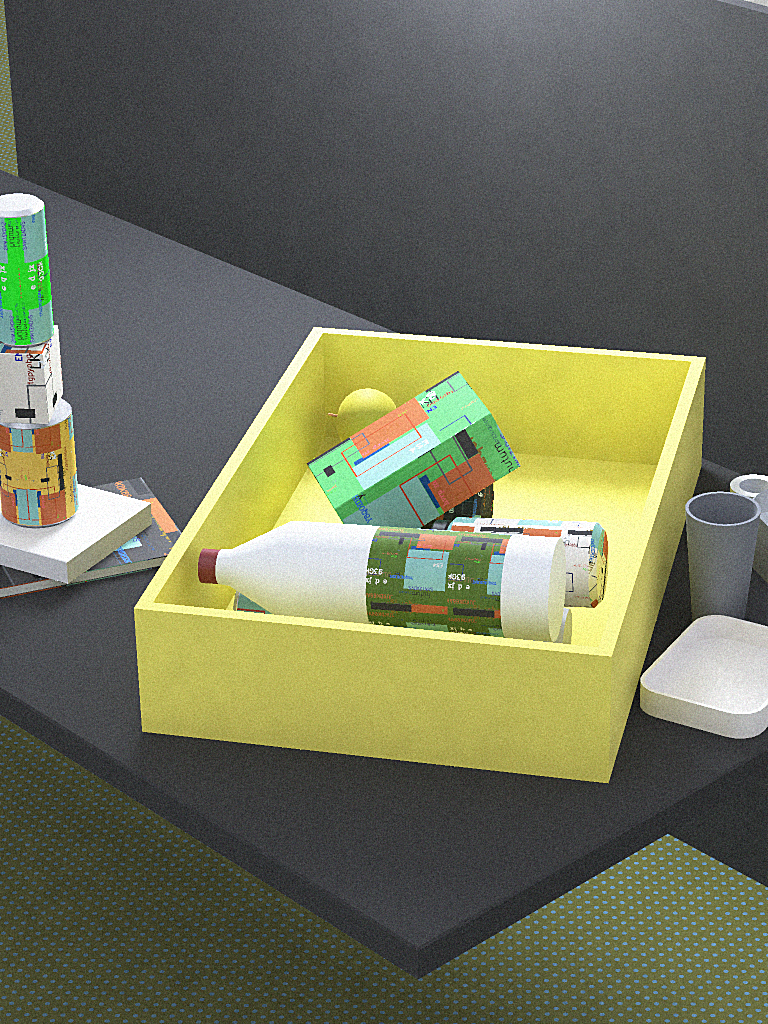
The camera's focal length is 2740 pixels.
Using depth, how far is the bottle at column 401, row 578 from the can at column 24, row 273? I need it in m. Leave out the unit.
0.48
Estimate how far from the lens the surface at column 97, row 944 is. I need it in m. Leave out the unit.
3.19
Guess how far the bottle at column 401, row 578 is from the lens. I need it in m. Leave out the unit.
2.29
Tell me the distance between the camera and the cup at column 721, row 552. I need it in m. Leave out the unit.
2.42
